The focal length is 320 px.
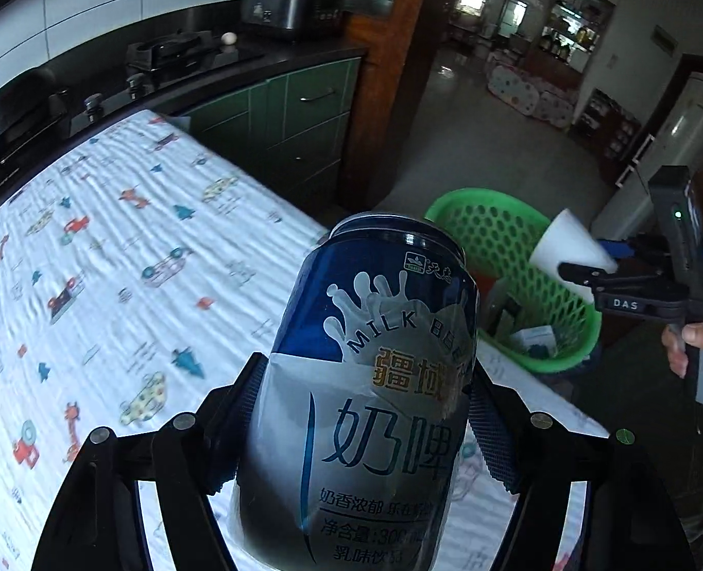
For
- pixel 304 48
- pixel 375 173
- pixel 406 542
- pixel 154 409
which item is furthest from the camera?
pixel 375 173

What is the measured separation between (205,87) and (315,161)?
0.557 metres

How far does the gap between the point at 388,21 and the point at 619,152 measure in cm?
370.6

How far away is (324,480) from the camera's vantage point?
0.067m

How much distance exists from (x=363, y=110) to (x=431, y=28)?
39.6 cm

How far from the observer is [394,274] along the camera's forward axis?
9.2 cm

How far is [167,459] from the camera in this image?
5.8 centimetres

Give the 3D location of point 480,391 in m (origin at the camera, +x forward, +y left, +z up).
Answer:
(0.093, -0.041, -0.035)

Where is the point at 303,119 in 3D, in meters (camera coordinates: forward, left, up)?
(0.826, 0.144, 0.480)

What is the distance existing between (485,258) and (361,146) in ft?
2.680

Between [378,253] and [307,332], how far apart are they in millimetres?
32

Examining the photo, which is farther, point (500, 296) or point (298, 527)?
point (500, 296)

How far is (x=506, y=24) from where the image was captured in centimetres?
330.9

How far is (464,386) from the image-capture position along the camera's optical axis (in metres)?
0.089

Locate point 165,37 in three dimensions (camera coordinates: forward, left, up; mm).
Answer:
(556, 524, 670)

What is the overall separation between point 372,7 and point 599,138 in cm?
363.7

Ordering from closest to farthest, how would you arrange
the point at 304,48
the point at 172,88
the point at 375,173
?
the point at 172,88, the point at 304,48, the point at 375,173

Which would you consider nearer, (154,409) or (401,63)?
(154,409)

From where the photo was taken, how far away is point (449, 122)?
2.241 meters

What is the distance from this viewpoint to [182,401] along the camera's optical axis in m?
0.187

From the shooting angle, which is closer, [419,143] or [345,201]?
[345,201]

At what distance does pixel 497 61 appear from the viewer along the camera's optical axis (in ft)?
9.863

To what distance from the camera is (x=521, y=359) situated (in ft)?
0.860
